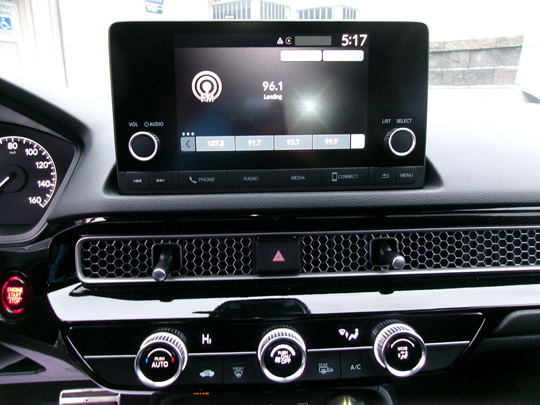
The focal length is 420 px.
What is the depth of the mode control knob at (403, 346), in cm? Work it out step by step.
Edge pixels: (400, 322), (400, 377)
Actual size ~ 4.0 cm
Size in pixels = 377 - 322 = 55 px
Distance from the camera = focal length * actual size / size in pixels = 420 * 4.0 / 55 = 30.5 cm
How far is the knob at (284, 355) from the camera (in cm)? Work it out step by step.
Edge pixels: (281, 328), (281, 382)
Actual size ~ 4.0 cm
Size in pixels = 382 - 328 = 54 px
Distance from the camera = focal length * actual size / size in pixels = 420 * 4.0 / 54 = 31.1 cm
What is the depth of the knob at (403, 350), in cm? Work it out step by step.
Edge pixels: (399, 322), (399, 377)
Actual size ~ 4.1 cm
Size in pixels = 377 - 322 = 55 px
Distance from the camera = focal length * actual size / size in pixels = 420 * 4.1 / 55 = 31.3 cm
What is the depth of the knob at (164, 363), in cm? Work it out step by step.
Edge pixels: (161, 331), (161, 388)
Actual size ~ 4.1 cm
Size in pixels = 388 - 331 = 57 px
Distance from the camera = focal length * actual size / size in pixels = 420 * 4.1 / 57 = 30.2 cm
